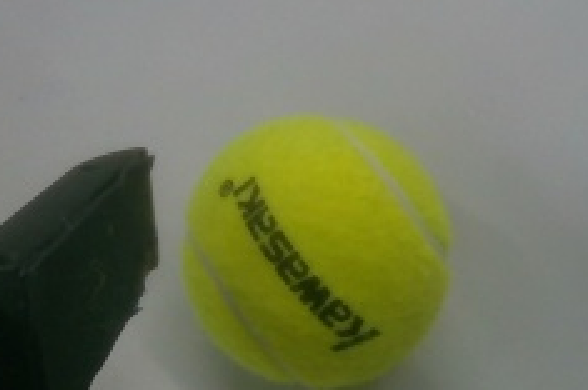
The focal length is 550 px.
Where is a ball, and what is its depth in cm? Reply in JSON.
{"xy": [319, 251], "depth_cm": 10.9}
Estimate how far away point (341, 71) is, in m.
0.231
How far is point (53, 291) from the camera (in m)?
0.064
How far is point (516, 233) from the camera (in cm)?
18.7
